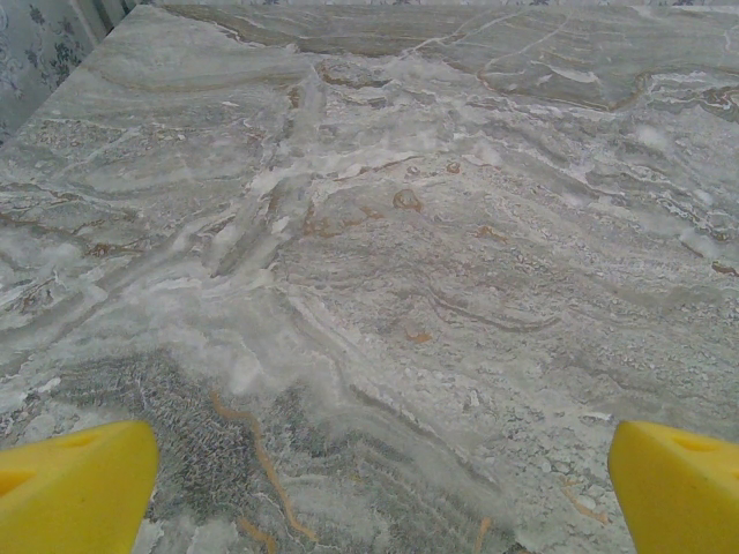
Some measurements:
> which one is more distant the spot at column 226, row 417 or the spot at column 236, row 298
spot at column 236, row 298
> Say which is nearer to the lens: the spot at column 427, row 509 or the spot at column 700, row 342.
spot at column 427, row 509
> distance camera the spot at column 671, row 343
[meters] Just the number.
0.167
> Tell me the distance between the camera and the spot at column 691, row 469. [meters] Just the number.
0.070
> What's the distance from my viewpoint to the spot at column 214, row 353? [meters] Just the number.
0.171
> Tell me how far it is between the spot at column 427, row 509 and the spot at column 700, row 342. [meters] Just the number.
0.119
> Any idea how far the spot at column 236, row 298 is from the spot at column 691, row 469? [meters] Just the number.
0.159
